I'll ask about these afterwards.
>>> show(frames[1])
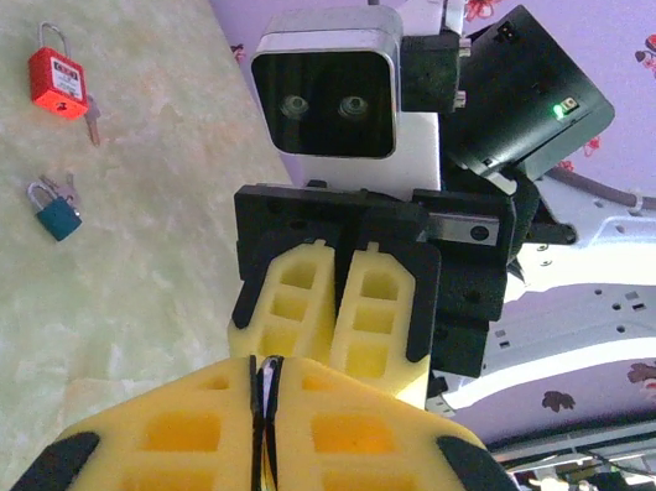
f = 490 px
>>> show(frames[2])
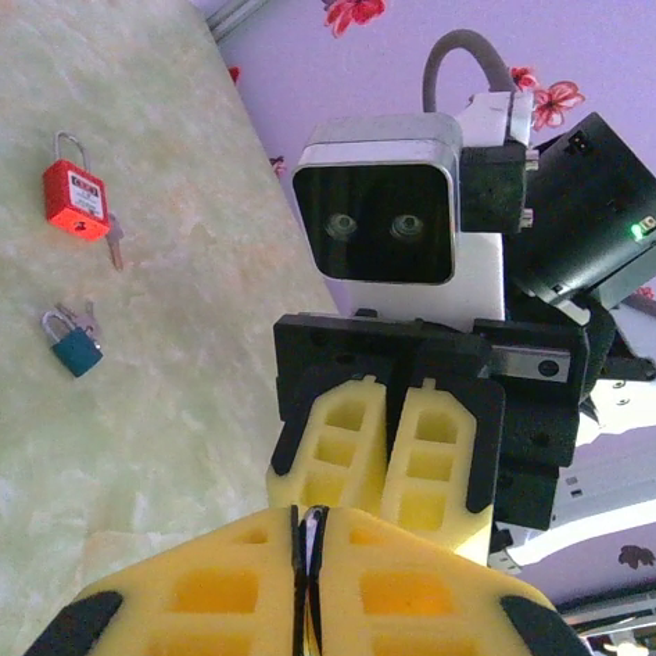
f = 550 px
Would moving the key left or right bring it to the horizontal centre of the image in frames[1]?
right
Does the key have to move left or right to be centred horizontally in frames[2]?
right
